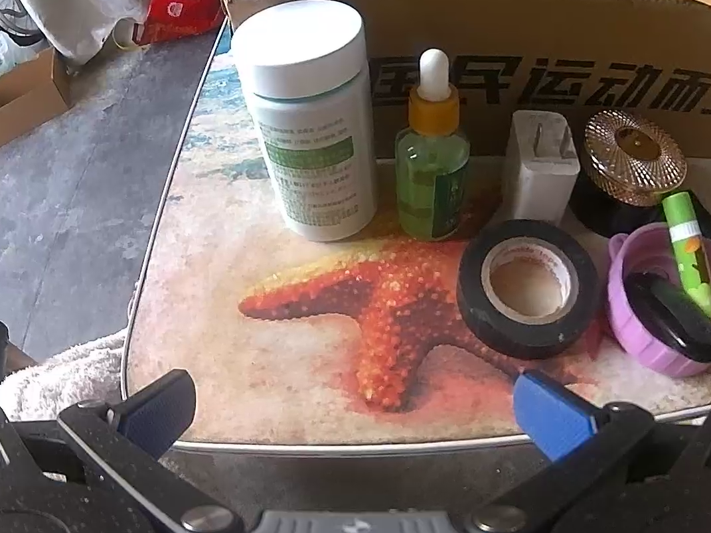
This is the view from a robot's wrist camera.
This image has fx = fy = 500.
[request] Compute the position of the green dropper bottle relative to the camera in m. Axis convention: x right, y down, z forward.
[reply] (0.032, -0.045, 0.201)
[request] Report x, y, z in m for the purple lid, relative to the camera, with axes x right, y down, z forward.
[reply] (0.144, 0.017, 0.186)
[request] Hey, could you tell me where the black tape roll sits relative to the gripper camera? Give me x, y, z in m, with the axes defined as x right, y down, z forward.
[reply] (0.081, 0.013, 0.221)
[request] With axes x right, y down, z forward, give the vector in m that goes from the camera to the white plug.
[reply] (0.082, -0.040, 0.205)
